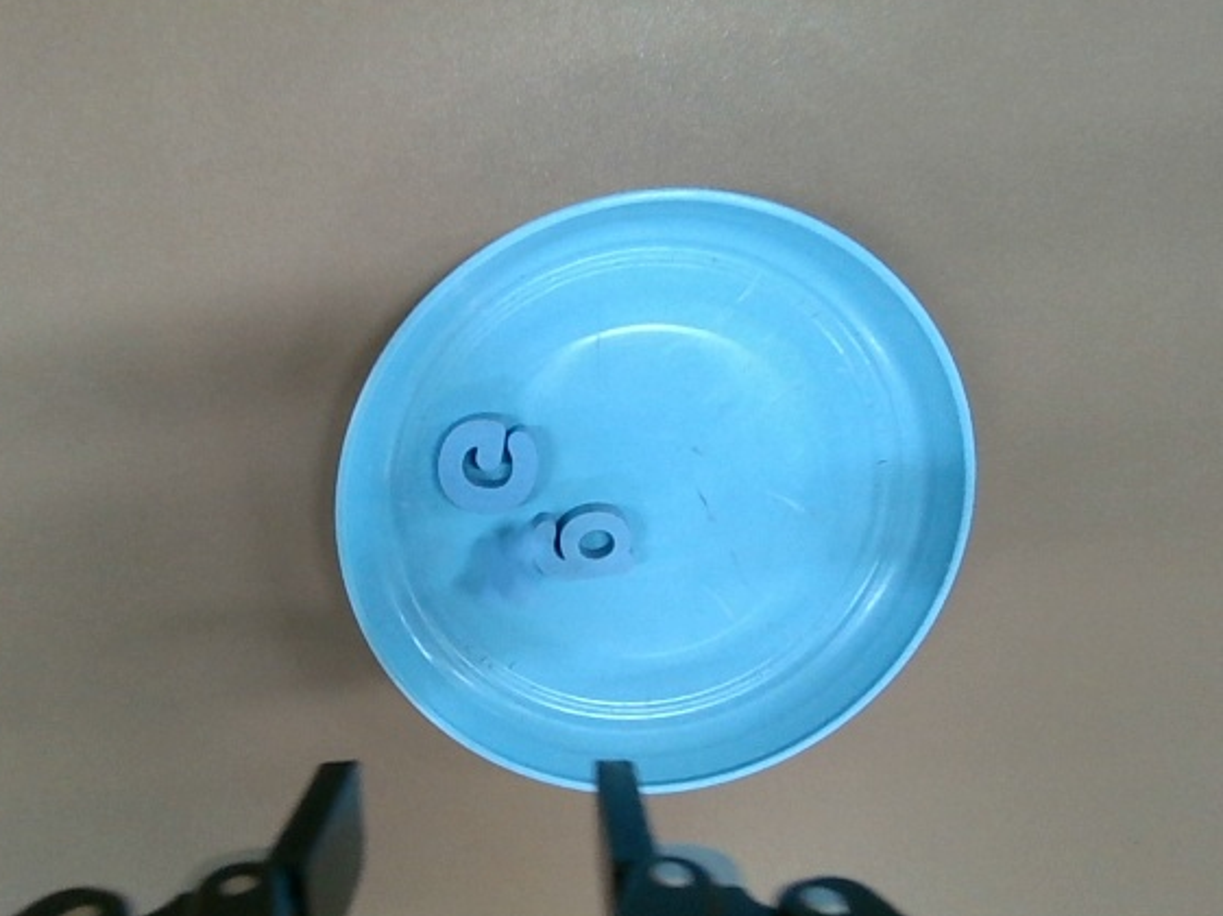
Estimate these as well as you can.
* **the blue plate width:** 0.195 m
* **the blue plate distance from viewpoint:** 0.271 m
